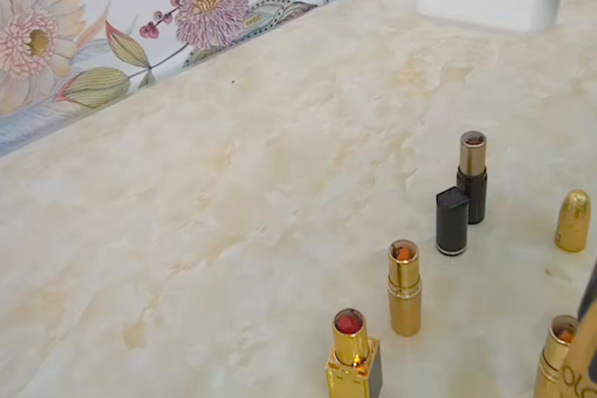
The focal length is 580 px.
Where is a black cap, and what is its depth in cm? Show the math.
Location: (450, 202)
Opposite edges: (452, 187), (452, 255)
Span in the image = 255 - 187 = 68 px
Physical span: about 4.4 cm
Distance from the camera = focal length * physical span / span in the image = 580 * 4.4 / 68 = 37.5 cm
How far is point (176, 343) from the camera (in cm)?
35.7
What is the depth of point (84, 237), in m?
0.435
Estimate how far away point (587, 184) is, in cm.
42.8
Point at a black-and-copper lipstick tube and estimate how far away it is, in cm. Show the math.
Location: (473, 144)
Opposite edges: (471, 131), (471, 223)
Span in the image = 223 - 131 = 92 px
Physical span: about 6.0 cm
Distance from the camera = focal length * physical span / span in the image = 580 * 6.0 / 92 = 37.8 cm
